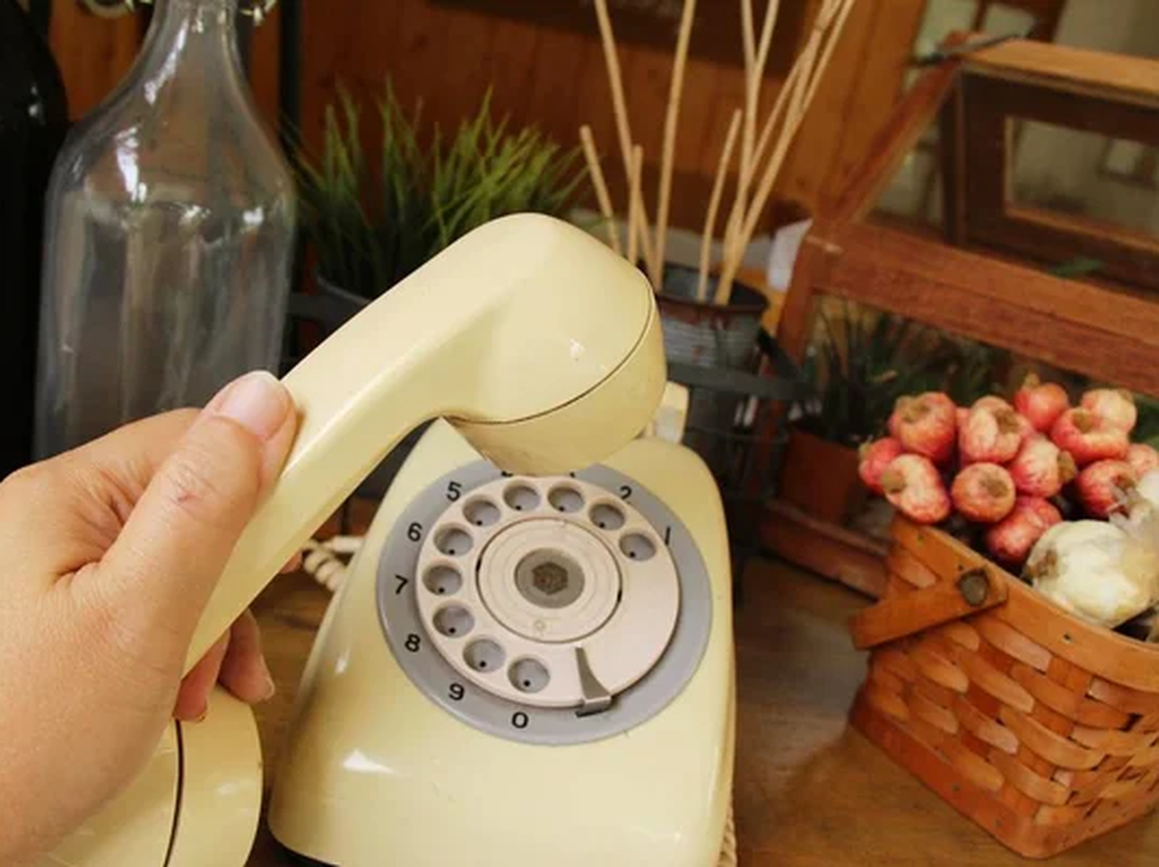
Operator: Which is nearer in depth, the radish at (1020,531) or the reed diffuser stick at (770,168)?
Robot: radish
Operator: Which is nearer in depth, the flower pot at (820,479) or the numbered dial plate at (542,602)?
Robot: numbered dial plate
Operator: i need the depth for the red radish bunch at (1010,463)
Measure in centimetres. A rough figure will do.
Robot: 59
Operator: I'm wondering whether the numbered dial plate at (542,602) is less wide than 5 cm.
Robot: no
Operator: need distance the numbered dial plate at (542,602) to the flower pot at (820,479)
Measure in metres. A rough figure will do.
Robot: 0.26
